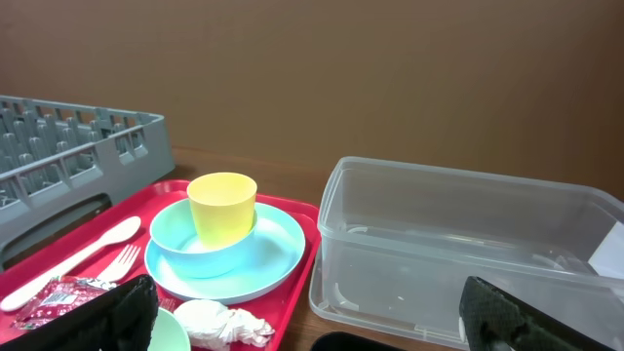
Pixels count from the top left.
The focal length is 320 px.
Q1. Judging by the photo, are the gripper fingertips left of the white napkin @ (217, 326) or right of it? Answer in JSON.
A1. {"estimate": "right"}

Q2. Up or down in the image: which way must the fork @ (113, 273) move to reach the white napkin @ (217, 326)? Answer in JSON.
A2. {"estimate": "down"}

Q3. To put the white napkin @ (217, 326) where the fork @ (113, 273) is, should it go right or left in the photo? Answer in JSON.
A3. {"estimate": "left"}

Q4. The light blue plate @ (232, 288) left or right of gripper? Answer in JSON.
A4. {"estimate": "left"}

